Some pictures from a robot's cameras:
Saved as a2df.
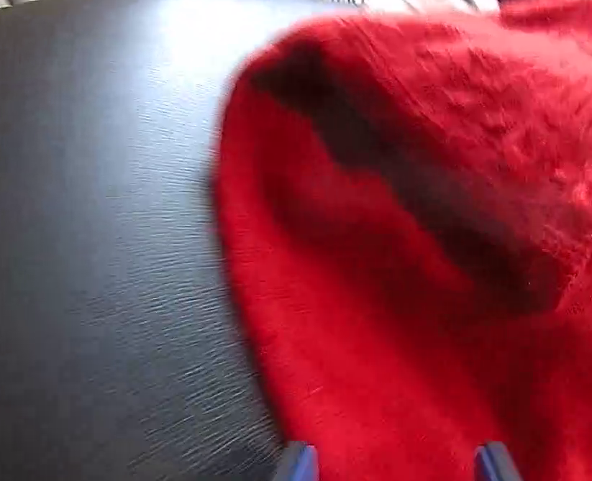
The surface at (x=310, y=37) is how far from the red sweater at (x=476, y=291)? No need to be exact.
11 cm.
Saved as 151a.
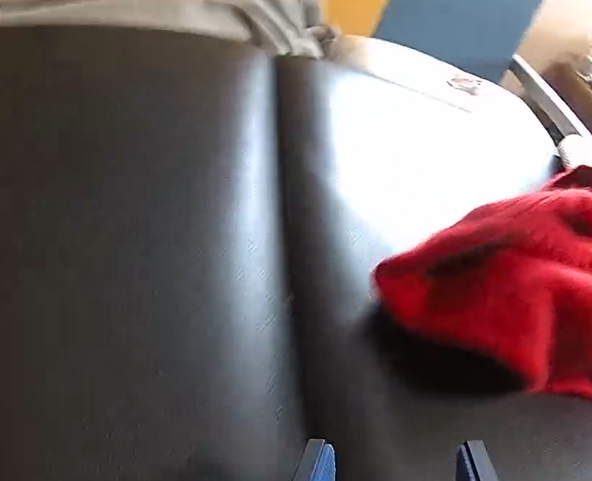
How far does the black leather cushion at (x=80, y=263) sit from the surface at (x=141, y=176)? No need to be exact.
7 cm.
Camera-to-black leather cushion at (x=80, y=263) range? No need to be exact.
20 cm.
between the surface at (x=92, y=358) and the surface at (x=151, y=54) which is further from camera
The surface at (x=151, y=54).
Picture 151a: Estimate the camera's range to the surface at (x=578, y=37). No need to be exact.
132 cm.
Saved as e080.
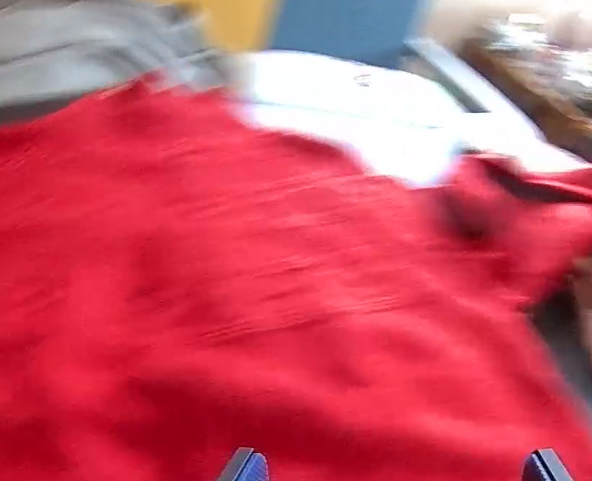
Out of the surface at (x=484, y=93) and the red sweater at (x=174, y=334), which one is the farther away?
The surface at (x=484, y=93).
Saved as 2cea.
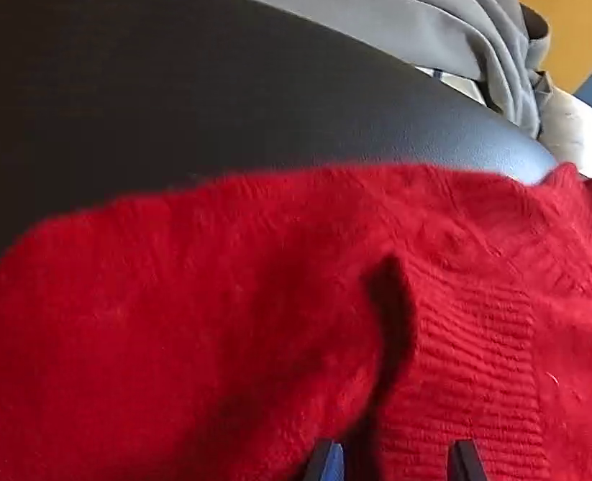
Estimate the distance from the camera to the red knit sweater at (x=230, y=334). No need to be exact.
14 cm.
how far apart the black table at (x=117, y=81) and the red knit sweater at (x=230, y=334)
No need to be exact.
15 cm.
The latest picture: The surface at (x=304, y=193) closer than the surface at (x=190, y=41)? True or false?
True.
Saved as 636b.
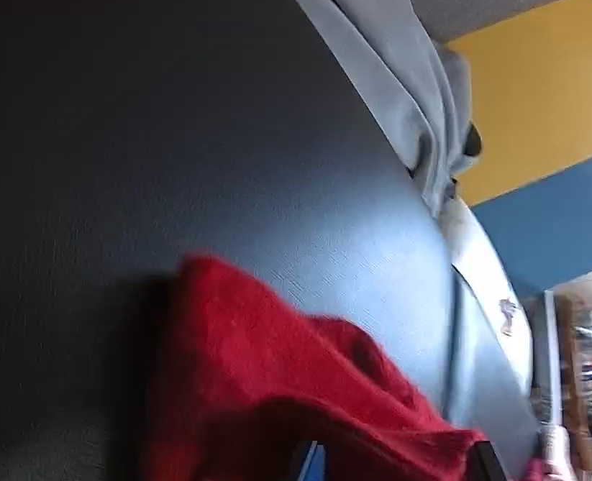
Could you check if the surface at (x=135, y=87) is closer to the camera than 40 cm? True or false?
True.
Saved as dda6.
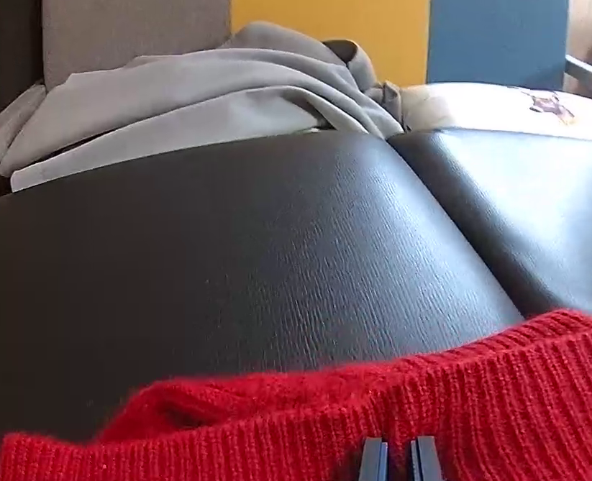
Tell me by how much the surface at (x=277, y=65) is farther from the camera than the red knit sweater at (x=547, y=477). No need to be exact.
56 cm.
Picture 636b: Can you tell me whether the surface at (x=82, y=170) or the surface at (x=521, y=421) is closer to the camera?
The surface at (x=82, y=170).
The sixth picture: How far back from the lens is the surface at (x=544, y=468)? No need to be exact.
10 cm.
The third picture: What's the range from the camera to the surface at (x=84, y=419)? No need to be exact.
17 cm.
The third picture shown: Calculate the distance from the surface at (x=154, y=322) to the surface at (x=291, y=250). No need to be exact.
9 cm.
